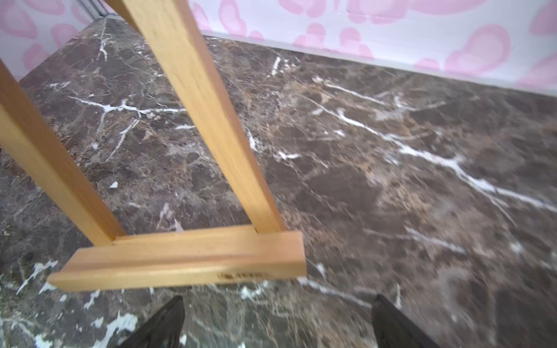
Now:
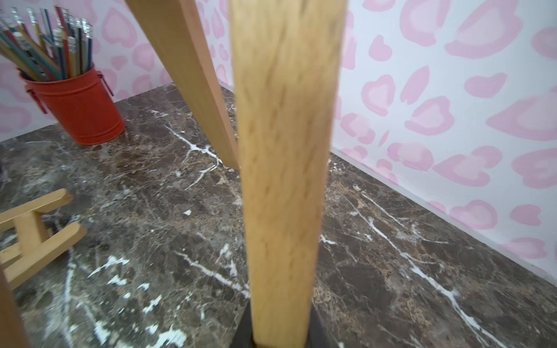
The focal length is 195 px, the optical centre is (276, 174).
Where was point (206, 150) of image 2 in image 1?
[123, 105]
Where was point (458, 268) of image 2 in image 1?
[461, 127]
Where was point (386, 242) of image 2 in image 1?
[363, 130]
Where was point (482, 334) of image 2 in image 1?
[498, 195]
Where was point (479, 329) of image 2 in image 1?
[494, 190]
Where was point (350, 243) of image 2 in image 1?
[317, 148]
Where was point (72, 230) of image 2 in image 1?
out of view
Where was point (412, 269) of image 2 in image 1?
[401, 150]
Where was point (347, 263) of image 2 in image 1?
[315, 172]
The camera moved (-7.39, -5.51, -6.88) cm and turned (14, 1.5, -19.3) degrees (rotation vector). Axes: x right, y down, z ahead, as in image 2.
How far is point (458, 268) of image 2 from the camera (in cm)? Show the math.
In image 1: (461, 127)
Lens distortion: small, but non-square pixels can throw off triangulation
Estimated depth ≈ 29.0 cm
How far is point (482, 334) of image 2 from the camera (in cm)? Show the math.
In image 1: (498, 195)
Lens distortion: small, but non-square pixels can throw off triangulation
Estimated depth ≈ 24.1 cm
